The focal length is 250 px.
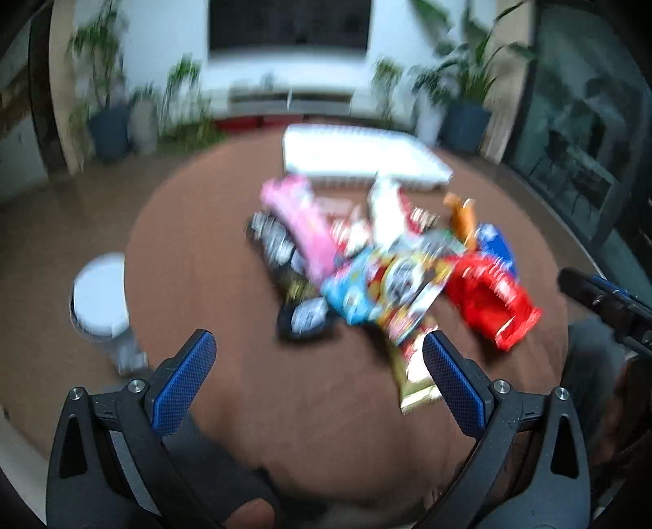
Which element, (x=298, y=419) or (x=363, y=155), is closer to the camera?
(x=298, y=419)

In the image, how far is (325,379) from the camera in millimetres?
192

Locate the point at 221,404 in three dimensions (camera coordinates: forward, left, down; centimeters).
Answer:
(16.9, 7.8, 11.7)

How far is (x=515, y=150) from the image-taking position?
183.6 centimetres

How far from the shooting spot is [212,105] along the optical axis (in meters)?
1.758

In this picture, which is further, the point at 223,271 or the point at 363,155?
the point at 363,155

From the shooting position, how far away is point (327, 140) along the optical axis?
544 mm

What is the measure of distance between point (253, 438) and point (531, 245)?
22.02 inches

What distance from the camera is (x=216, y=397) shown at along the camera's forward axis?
0.172 m

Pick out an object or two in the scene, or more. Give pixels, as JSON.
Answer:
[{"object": "red bag", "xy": [491, 301]}, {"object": "gold bar", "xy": [416, 370]}, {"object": "panda bag", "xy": [391, 285]}, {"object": "white cylindrical bin", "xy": [100, 293]}]

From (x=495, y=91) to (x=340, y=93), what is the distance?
4.960 feet

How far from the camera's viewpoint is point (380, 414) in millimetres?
173

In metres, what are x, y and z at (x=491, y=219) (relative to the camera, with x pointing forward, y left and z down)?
(0.417, -0.353, -0.083)

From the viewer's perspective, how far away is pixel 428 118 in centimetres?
176.3

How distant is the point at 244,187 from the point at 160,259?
0.188 m

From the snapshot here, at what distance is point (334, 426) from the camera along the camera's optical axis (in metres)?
0.165

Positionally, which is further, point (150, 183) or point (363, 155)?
point (150, 183)

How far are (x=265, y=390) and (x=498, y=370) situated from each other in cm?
25.0
